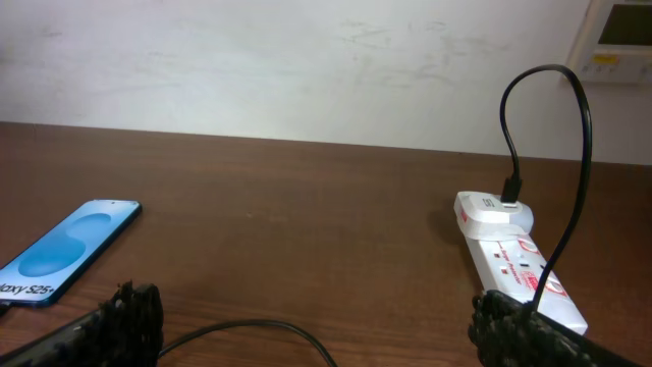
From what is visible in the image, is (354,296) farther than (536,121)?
No

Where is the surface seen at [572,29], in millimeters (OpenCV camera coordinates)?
(378, -233, 497)

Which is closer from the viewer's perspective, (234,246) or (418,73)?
(234,246)

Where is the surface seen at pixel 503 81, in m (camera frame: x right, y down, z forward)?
(0.299, -0.168, 0.543)

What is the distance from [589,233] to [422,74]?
0.327m

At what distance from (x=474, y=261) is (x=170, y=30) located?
57.4 cm

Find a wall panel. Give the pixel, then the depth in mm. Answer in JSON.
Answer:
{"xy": [621, 32], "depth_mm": 480}

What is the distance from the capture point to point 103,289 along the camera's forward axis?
308 millimetres

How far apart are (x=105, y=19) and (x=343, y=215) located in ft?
1.711

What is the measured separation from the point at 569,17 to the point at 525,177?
0.246 m

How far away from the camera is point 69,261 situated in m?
0.324

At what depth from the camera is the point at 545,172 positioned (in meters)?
0.551

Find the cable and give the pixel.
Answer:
(289,326)

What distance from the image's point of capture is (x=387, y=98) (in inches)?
22.65

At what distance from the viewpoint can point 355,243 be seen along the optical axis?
377 millimetres

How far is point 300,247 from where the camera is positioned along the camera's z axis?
0.368 metres

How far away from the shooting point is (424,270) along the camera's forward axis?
1.124ft

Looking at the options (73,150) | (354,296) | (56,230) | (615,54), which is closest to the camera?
(354,296)

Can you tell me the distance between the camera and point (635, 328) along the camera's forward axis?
0.289 meters
